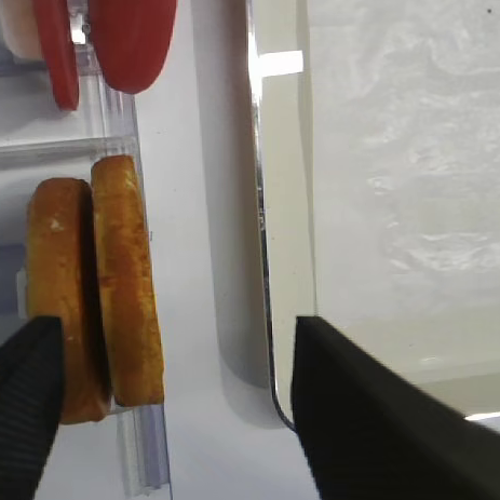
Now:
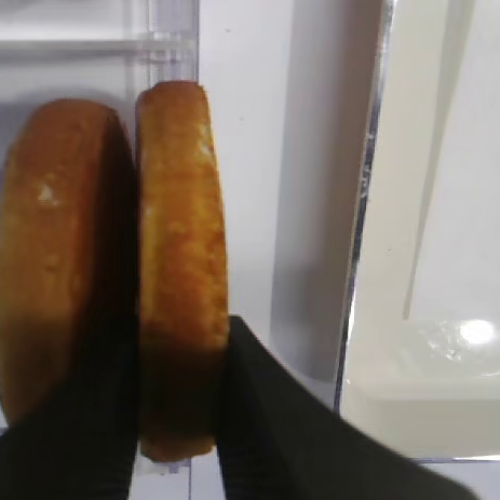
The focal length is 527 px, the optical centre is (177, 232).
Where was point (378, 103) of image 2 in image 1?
[260, 167]
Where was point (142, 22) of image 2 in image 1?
[99, 132]
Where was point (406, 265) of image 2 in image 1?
[305, 278]
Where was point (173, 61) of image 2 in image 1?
[122, 154]
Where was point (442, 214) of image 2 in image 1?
[321, 238]
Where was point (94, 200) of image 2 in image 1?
[87, 225]
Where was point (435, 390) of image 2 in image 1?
hidden
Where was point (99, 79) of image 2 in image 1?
[73, 171]
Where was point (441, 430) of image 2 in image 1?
hidden
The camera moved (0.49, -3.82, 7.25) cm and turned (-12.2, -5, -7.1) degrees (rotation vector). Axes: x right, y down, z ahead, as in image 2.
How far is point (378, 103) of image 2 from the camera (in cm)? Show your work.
Match in image 1: (260, 167)
Lens distortion: small
With the camera's turn undone = (260, 167) rotated by (12.2, 5, 7.1) degrees = (329, 61)
Parallax in x = 329 − 378 = -49 px
Pixels from centre = 329 − 177 = 152 px
Depth = (focal length × move right − pixels from centre × move ahead) ÷ parallax = (527 × 0.49 − 152 × 7.25) ÷ (-49) = (258.23 − 1102) ÷ (-49) = -843.77 ÷ (-49) = 17.2 cm
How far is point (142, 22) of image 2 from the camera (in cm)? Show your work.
Match in image 1: (99, 132)
Lens distortion: small
With the camera's turn undone = (99, 132) rotated by (12.2, 5, 7.1) degrees = (163, 4)
Parallax in x = 163 − 142 = 21 px
Pixels from centre = 163 − 177 = -14 px
Depth = (focal length × move right − pixels from centre × move ahead) ÷ parallax = (527 × 0.49 − (-14) × 7.25) ÷ 21 = (258.23 − (-101.5)) ÷ 21 = 359.73 ÷ 21 = 17.1 cm
